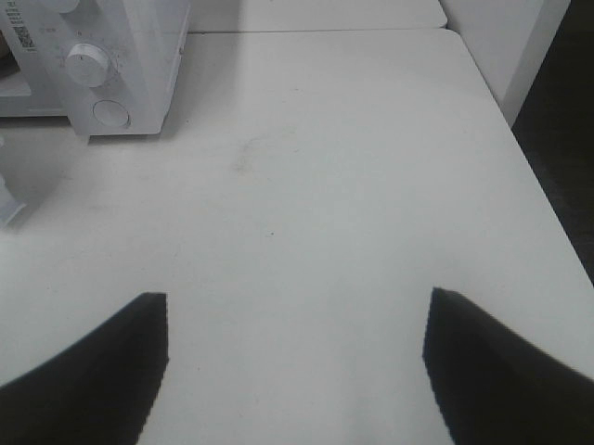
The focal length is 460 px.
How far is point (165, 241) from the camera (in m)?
0.438
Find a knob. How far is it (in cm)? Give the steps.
Pixel: (89, 63)
Opposite edges: (78, 83), (96, 47)
Size in pixels = √((96 − 78)² + (83 − 47)²) = 40 px
True size ≈ 3.9 cm
Depth = focal length × true size ÷ size in pixels = 460 × 3.9 ÷ 40 = 44.9 cm
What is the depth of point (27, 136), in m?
0.534
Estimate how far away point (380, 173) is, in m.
0.498
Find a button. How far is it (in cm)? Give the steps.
Pixel: (112, 113)
Opposite edges: (93, 113), (127, 113)
Size in pixels = 127 − 93 = 34 px
True size ≈ 3.5 cm
Depth = focal length × true size ÷ size in pixels = 460 × 3.5 ÷ 34 = 47.4 cm
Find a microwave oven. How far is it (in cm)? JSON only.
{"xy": [140, 83], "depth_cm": 46.4}
